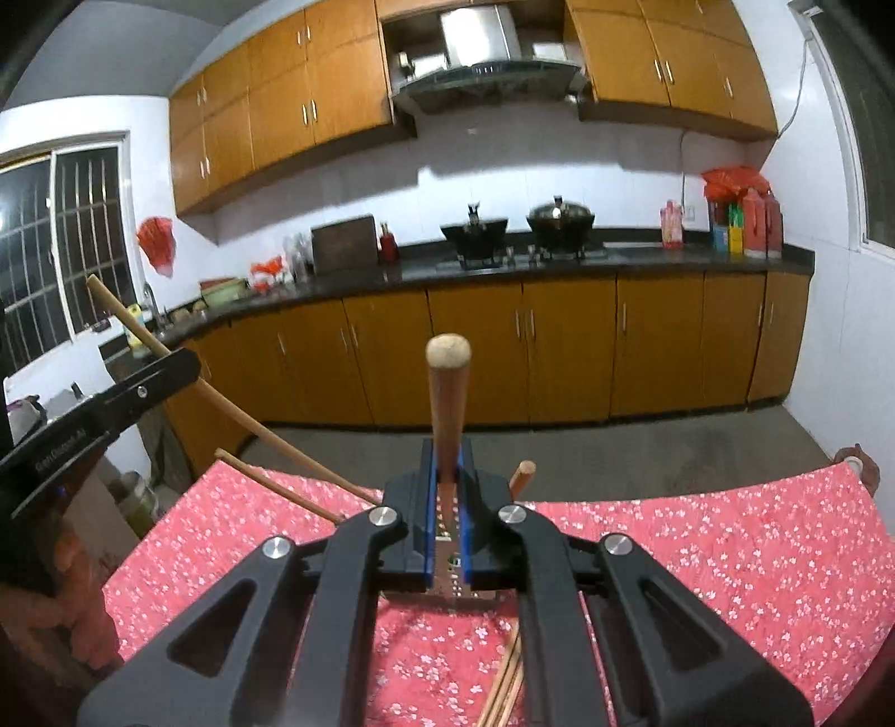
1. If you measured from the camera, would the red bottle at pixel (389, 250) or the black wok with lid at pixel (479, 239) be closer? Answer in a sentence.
The black wok with lid is closest.
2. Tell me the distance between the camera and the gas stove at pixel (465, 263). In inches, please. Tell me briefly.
About 56.8 inches from the camera.
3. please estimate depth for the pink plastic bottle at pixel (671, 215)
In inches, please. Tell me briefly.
Around 54.0 inches.
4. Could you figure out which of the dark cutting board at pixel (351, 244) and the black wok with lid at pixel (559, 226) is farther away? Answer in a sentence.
The dark cutting board is deeper.
